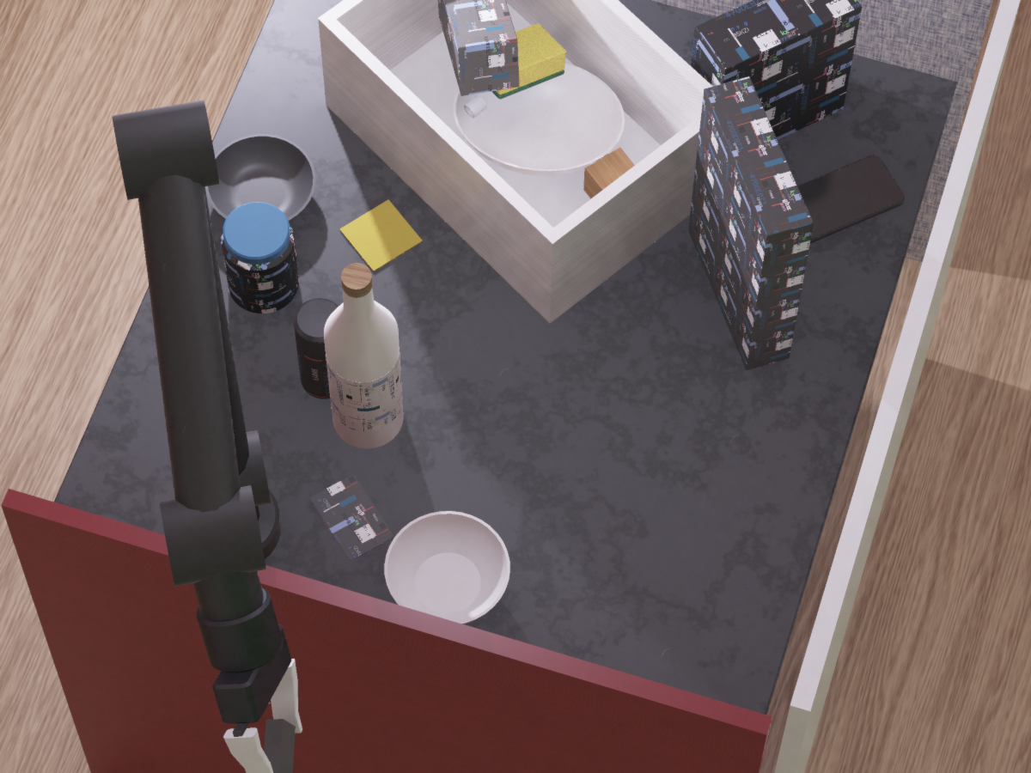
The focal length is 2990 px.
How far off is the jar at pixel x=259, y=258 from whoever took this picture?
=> around 3.16 m
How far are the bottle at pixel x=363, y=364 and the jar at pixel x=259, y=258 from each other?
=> around 0.21 m
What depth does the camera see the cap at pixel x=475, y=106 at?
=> around 3.32 m
